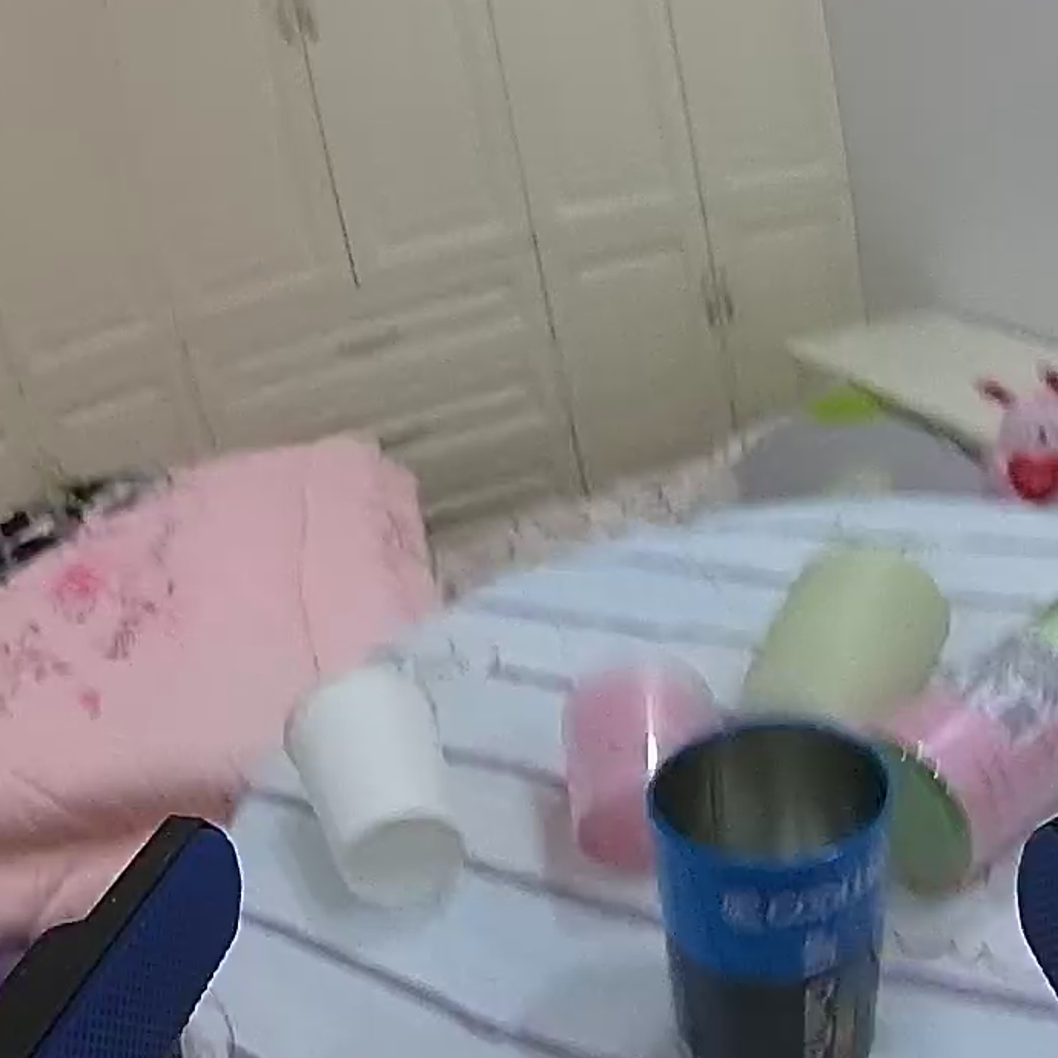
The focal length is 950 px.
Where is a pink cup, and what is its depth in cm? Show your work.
Location: (630, 716)
Edge pixels: (580, 850), (663, 663)
Size in the image = sqrt((663 - 580)^2 + (850 - 663)^2) = 205 px
Real size: about 8.4 cm
Depth = focal length * real size / size in the image = 950 * 8.4 / 205 = 38.9 cm
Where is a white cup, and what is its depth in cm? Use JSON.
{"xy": [366, 757], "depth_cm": 36.8}
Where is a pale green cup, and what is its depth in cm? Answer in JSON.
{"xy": [853, 645], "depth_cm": 38.0}
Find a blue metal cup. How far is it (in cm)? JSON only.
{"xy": [776, 813], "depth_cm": 26.7}
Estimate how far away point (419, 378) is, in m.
2.02
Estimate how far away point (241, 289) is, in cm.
182.9
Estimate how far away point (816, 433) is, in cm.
147.2
